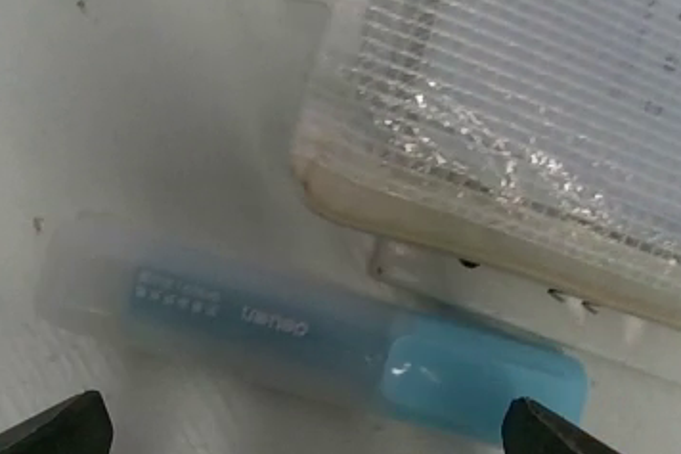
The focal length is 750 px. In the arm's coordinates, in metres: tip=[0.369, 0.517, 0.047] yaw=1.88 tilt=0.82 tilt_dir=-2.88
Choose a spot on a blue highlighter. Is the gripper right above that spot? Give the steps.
Blue highlighter: at (299, 330)
Going straight down, the gripper lands at: (302, 401)
Offset right in the image: about -0.001 m
Offset up in the image: about 0.017 m
Image right, in the arm's axes = (cos(yaw), sin(yaw)) = (cos(1.88), sin(1.88)) = (-0.304, 0.953)
Image up, in the arm's axes = (-sin(yaw), cos(yaw)) = (-0.953, -0.304)
Move = offset right * image right + offset up * image up = -0.001 * (-0.304, 0.953) + 0.017 * (-0.953, -0.304) = (-0.016, -0.006) m
Goal = tip + move = (0.369, 0.517) + (-0.016, -0.006) = (0.353, 0.511) m
Length of the move = sqrt((-0.016)^2 + (-0.006)^2) = 0.017 m
Lined up (within 0.02 m)? 0.017 < 0.02, so yes
